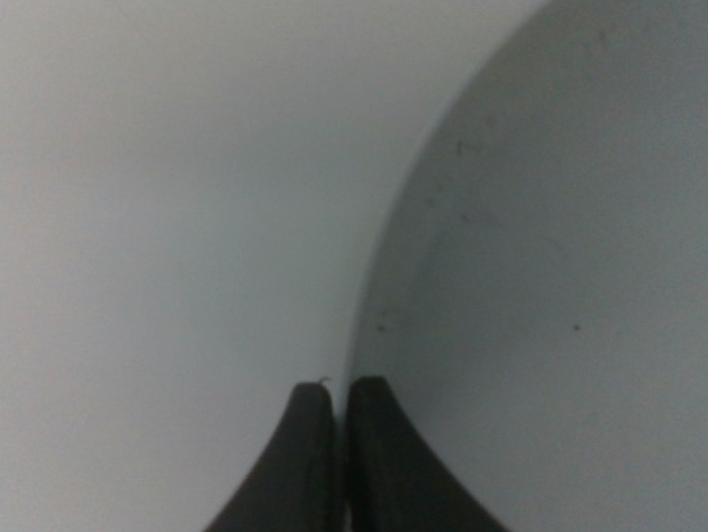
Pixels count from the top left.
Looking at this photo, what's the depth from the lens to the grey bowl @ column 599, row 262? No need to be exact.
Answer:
147 millimetres
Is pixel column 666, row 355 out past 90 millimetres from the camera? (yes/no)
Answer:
yes
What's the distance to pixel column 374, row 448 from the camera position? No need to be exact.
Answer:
94 millimetres
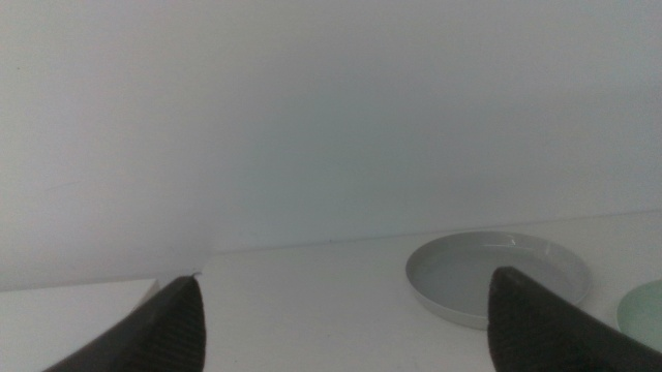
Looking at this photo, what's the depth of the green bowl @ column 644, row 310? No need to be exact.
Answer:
426 millimetres
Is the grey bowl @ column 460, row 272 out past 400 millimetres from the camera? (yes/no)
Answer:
yes
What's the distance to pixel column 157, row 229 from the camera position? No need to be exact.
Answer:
660 millimetres
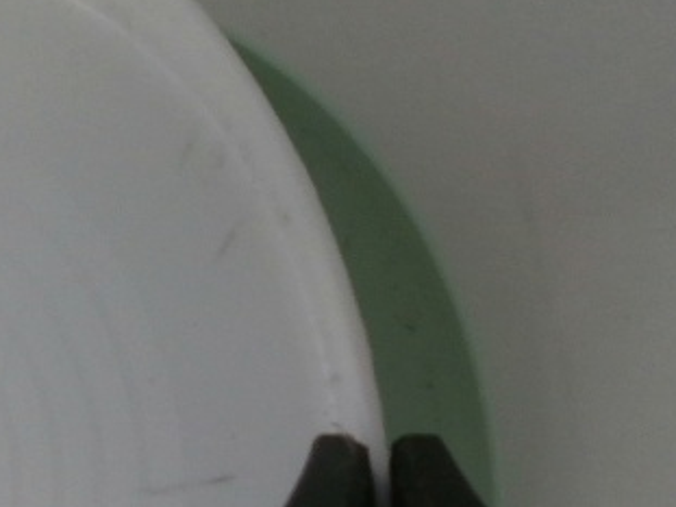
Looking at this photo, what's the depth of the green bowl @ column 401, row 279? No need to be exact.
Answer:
176 millimetres
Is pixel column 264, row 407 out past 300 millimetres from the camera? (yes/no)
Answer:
no
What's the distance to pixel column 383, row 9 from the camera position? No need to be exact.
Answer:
183 millimetres
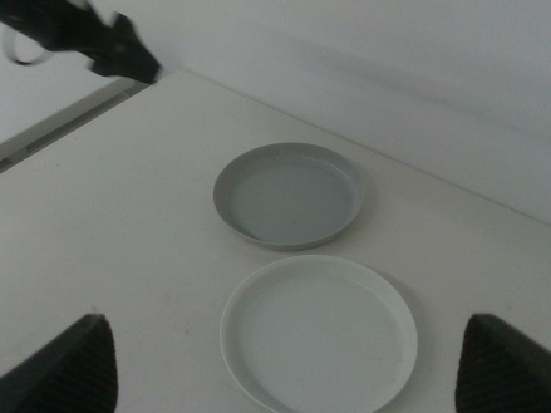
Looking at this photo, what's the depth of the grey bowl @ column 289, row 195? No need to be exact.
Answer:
719 millimetres
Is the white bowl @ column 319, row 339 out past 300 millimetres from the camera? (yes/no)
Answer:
yes
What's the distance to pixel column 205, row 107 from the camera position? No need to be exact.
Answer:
874 millimetres
